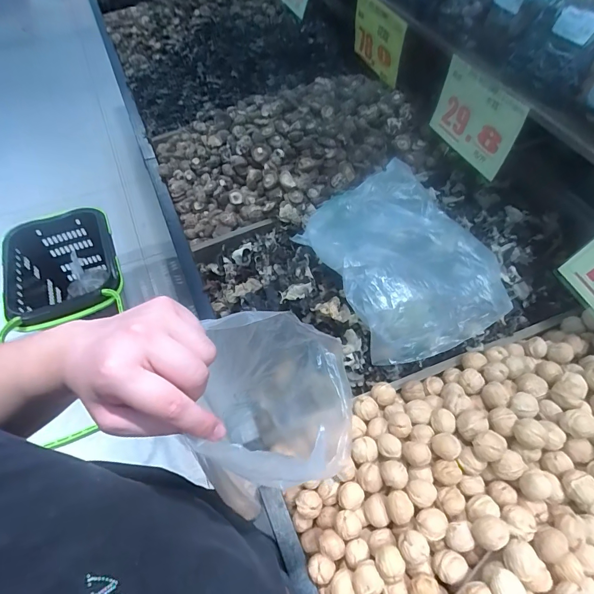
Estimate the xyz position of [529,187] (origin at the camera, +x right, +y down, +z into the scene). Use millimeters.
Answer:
(524, -247, 862)

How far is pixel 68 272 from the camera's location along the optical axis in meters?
1.691

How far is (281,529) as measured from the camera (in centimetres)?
53.0

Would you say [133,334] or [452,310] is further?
[452,310]

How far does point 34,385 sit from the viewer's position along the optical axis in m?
0.298

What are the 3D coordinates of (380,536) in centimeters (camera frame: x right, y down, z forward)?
(10.7, 30.6, 49.1)

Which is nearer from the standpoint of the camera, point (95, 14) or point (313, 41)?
point (313, 41)

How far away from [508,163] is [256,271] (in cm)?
66.2

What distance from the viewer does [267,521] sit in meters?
0.533

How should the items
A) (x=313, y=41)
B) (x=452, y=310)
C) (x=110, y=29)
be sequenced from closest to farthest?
(x=452, y=310) < (x=313, y=41) < (x=110, y=29)

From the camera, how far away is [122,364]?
247mm

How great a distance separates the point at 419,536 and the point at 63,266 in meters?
1.725

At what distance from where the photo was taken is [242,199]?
84.0cm

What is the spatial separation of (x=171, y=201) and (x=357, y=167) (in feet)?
1.418

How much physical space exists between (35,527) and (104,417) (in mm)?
72

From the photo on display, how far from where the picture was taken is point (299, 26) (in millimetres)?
1198

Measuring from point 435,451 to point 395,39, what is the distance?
0.948 m

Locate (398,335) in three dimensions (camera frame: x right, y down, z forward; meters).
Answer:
(0.141, 0.053, 0.530)

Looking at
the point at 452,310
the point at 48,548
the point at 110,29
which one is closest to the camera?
the point at 48,548

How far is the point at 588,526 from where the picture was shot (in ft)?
1.531

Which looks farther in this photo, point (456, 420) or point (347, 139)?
point (347, 139)

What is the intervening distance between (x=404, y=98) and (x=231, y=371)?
83.2cm

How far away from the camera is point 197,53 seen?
1077mm
